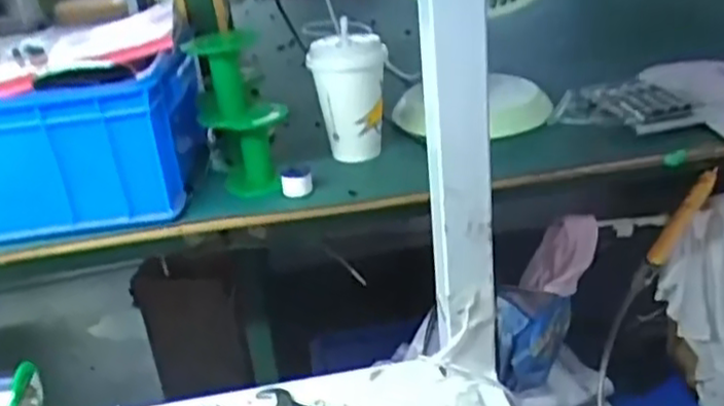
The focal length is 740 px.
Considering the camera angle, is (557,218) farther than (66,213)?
Yes

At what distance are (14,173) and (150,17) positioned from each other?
8.36 inches

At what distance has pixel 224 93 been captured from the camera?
0.686 m

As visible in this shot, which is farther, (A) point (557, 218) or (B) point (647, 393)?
(B) point (647, 393)

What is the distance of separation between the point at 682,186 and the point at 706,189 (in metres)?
0.065

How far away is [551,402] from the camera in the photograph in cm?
101.3

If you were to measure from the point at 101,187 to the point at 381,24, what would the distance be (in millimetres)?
805

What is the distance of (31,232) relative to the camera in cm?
64.6

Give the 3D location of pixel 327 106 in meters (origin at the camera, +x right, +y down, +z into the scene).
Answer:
(-0.034, -0.097, 0.741)

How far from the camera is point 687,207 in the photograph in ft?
3.021

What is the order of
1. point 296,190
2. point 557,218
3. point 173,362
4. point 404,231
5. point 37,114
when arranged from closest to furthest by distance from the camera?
1. point 37,114
2. point 296,190
3. point 557,218
4. point 404,231
5. point 173,362

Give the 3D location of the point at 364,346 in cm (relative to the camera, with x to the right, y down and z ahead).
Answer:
(0.5, 25.4, 130.7)

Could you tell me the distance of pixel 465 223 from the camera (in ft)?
1.912

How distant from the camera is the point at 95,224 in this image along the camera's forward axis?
63.9 centimetres

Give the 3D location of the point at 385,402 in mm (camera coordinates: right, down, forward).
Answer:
(19, 168, 622)

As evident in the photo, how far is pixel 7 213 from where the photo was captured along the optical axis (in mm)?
643

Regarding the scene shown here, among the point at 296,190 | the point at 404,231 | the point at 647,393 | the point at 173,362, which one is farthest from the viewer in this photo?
the point at 173,362

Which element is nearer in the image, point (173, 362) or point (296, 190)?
point (296, 190)

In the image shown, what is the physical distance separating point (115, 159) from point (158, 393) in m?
1.180

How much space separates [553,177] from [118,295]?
4.731 feet

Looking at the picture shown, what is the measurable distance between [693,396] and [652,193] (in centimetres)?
41.8

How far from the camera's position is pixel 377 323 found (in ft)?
4.346

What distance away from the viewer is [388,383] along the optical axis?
64.6 cm
